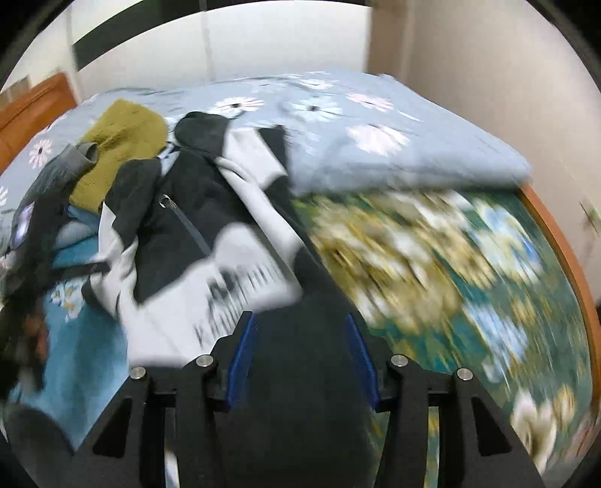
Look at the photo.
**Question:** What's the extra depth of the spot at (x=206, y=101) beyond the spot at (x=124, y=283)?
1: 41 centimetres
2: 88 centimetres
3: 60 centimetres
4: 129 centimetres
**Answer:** 1

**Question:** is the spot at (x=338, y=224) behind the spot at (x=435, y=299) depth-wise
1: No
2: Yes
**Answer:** 2

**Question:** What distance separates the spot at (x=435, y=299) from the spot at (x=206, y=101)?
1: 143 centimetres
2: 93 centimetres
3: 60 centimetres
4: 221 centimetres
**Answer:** 2

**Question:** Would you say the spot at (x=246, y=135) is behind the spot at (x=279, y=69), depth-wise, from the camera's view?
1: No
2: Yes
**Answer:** 1

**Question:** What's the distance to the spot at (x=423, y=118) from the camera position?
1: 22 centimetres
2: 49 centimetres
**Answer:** 2

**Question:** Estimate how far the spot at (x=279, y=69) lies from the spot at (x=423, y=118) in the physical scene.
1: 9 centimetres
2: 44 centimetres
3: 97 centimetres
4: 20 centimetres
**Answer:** 3

